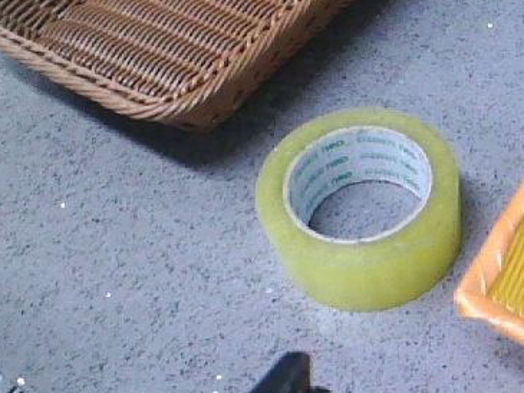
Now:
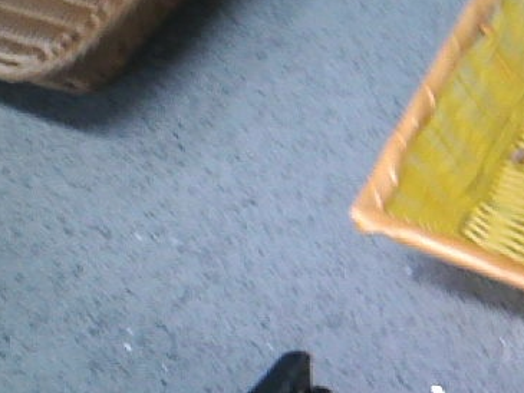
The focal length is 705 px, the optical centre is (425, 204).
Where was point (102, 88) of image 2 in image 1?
[214, 129]
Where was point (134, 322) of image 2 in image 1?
[223, 367]
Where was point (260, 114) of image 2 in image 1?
[361, 171]
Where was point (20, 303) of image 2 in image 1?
[117, 334]
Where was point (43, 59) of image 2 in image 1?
[168, 98]
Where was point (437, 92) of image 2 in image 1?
out of view
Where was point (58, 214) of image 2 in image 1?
[161, 249]
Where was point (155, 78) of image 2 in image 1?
[264, 125]
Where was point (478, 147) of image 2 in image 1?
out of view
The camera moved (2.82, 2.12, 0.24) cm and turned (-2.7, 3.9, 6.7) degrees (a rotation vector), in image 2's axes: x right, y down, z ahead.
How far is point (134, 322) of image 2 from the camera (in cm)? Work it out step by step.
Match in image 1: (223, 367)
Lens distortion: small
With the camera's turn undone = (223, 367) rotated by (2.7, -3.9, -6.7) degrees = (191, 361)
Disparity in x = 191 − 134 = 57 px
Pixels from centre = 191 − 425 = -234 px
Depth = (focal length × move right − pixels from centre × move ahead) ÷ disparity = (705 × 2.82 − (-234) × 0.24) ÷ 57 = (1988.1 − (-56.16)) ÷ 57 = 2044.26 ÷ 57 = 35.9 cm
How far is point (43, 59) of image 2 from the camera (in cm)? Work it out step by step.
Match in image 1: (168, 98)
Lens distortion: small
With the camera's turn undone = (168, 98) rotated by (2.7, -3.9, -6.7) degrees = (97, 95)
Disparity in x = 97 − 43 = 54 px
Pixels from centre = 97 − 425 = -328 px
Depth = (focal length × move right − pixels from centre × move ahead) ÷ disparity = (705 × 2.82 − (-328) × 0.24) ÷ 54 = (1988.1 − (-78.72)) ÷ 54 = 2066.82 ÷ 54 = 38.3 cm
